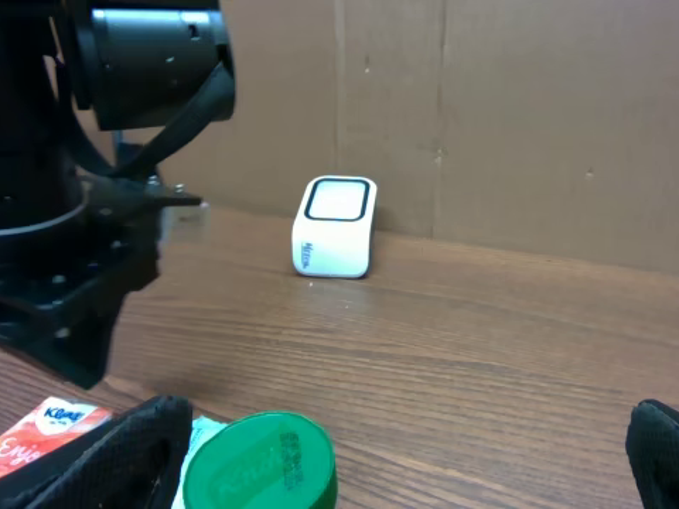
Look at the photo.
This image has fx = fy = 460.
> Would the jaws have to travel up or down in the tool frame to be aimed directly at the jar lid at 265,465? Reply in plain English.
In the tool frame, pointing straight at the jar lid at 265,465 requires the gripper to move down.
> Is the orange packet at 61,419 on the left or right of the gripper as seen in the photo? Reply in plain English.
For alignment with the orange packet at 61,419, the direction of travel is left.
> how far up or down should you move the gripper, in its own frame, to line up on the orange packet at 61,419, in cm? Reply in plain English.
The TCP, moving up or down in the gripper's frame to center on the orange packet at 61,419, needs to go 17 cm down.
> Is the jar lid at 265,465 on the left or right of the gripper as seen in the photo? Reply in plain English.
For alignment with the jar lid at 265,465, the direction of travel is left.
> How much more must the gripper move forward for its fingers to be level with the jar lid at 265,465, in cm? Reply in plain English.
The remaining forward travel before the fingers are even with the jar lid at 265,465 is 8 cm.
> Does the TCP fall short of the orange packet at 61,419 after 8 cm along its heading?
yes
